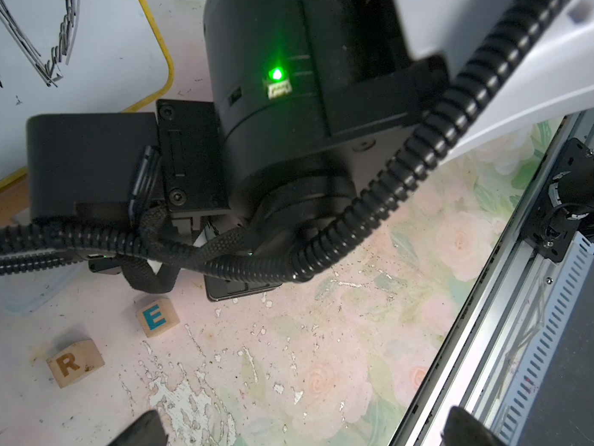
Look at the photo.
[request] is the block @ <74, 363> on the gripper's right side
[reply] No.
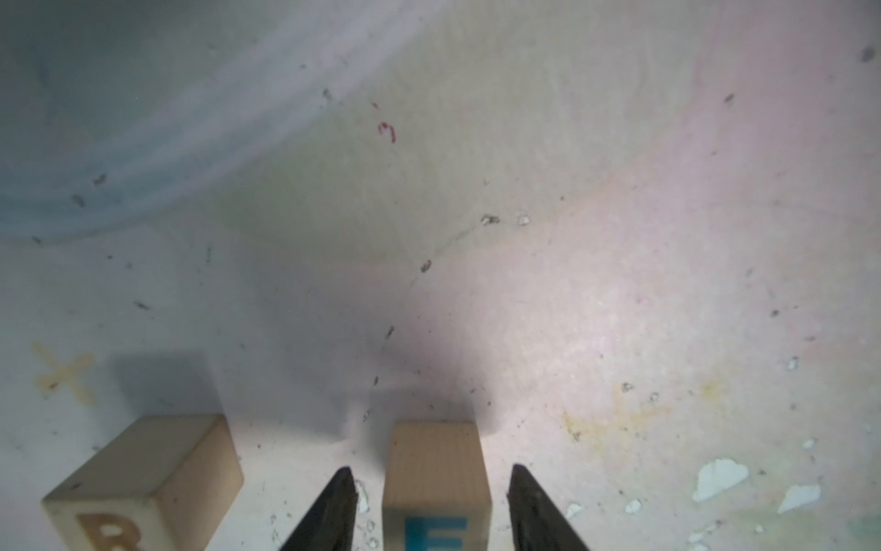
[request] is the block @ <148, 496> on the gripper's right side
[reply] No.
